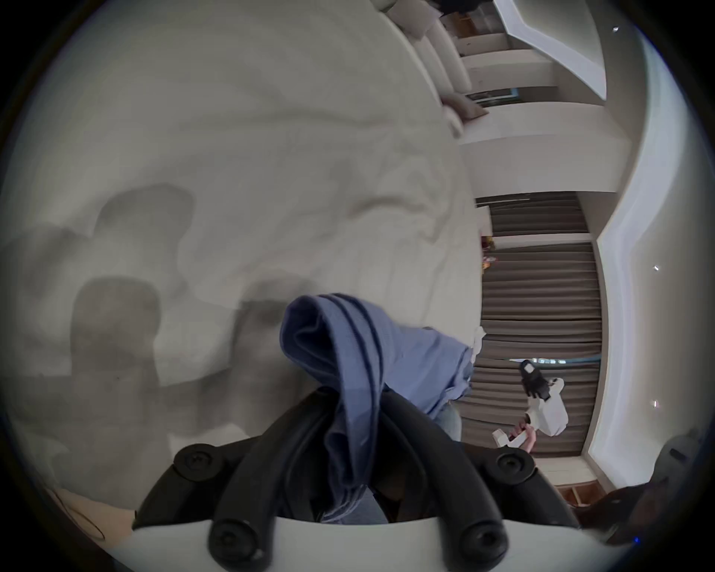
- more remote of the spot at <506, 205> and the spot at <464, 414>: The spot at <506, 205>.
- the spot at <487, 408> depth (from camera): 2.3 m.
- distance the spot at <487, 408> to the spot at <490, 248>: 2.2 m.
